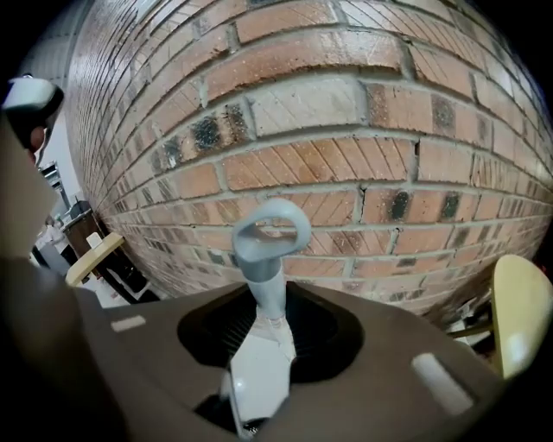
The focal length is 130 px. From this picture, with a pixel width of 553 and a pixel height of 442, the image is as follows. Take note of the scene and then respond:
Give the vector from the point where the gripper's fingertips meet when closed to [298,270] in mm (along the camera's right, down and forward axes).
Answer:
(50, 46, 132)

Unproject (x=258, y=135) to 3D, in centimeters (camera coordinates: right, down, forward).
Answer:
(-2.0, -9.6, 13.5)

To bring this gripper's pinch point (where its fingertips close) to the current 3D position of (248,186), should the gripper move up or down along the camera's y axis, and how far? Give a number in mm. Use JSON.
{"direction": "up", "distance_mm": 97}

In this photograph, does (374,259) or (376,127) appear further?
(374,259)

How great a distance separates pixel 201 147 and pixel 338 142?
176 millimetres

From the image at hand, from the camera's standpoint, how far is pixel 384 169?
0.386 feet

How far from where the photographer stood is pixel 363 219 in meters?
0.16

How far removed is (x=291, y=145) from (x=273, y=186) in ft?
0.18

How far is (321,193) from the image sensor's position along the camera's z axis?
0.15 meters

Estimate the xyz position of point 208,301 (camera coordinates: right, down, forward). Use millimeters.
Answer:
(-39, 48, 63)

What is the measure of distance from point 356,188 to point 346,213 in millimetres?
35

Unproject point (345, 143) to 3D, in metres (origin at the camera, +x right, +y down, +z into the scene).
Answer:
(0.073, -0.080, 0.118)

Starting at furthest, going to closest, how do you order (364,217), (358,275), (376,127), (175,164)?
1. (358,275)
2. (175,164)
3. (364,217)
4. (376,127)

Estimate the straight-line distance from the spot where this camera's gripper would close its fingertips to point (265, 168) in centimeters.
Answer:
12.5

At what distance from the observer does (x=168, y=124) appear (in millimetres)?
146

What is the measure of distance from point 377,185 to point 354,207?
39 mm

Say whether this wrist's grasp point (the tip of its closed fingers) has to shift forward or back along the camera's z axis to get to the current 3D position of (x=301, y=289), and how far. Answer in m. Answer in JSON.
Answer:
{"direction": "back", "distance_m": 0.022}

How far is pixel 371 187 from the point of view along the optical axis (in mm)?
133

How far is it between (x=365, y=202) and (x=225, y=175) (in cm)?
18.9

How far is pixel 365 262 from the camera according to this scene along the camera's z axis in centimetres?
19.1

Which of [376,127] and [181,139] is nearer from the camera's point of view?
[376,127]

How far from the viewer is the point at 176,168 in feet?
0.61

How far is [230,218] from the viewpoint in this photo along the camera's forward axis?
21.3cm

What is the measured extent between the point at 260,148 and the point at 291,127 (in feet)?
0.14

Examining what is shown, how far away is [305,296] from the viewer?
7.5 centimetres

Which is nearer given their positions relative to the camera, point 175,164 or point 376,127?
point 376,127

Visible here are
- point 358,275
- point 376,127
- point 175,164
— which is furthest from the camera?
point 358,275
